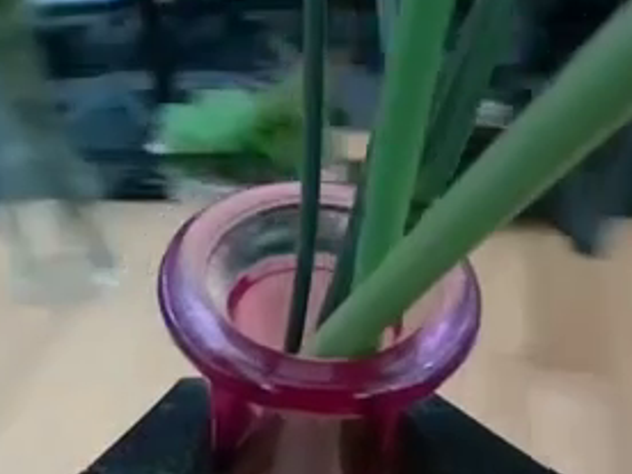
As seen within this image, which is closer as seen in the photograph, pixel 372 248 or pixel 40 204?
pixel 372 248

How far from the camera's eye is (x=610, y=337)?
0.543 m

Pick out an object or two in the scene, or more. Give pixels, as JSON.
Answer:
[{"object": "pink glass vase", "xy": [305, 452]}]

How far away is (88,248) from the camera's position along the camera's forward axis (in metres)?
0.399

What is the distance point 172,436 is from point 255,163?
442 millimetres

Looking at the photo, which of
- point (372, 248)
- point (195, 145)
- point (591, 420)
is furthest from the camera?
point (195, 145)

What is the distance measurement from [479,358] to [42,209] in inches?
12.53

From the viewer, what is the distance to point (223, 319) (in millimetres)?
83

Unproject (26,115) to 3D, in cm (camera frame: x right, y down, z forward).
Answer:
(-13.7, -5.7, 34.1)

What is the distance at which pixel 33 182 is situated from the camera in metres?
0.356

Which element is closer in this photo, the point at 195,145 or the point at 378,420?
the point at 378,420

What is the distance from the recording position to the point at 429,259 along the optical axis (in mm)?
69

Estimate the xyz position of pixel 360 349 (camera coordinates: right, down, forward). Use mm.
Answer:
(4, 12, 77)

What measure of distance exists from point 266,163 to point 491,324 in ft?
0.672

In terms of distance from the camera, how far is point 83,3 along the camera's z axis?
5.780ft

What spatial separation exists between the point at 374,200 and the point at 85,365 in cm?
28.2

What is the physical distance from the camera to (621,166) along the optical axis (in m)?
0.326

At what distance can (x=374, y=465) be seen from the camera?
8.9cm
